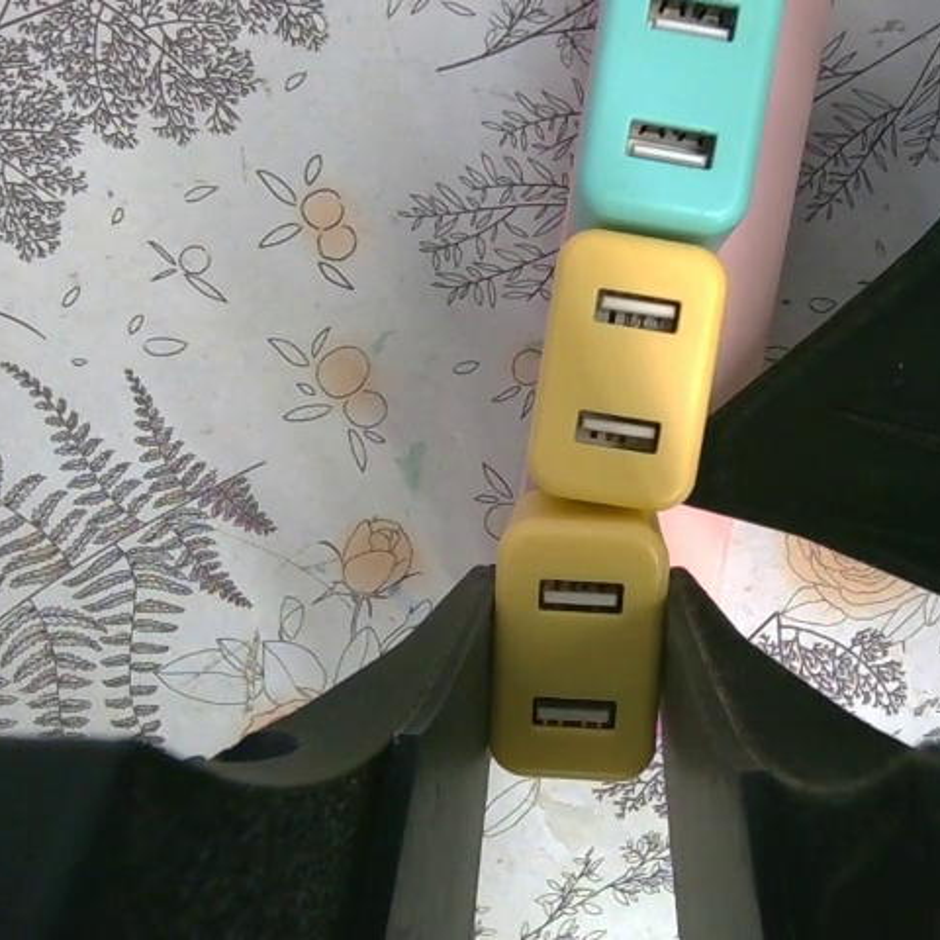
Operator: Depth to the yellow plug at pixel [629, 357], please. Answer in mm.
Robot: 125
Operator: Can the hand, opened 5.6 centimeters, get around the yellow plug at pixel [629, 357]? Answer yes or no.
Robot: Yes.
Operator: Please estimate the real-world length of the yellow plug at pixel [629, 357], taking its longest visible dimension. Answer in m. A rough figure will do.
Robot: 0.04
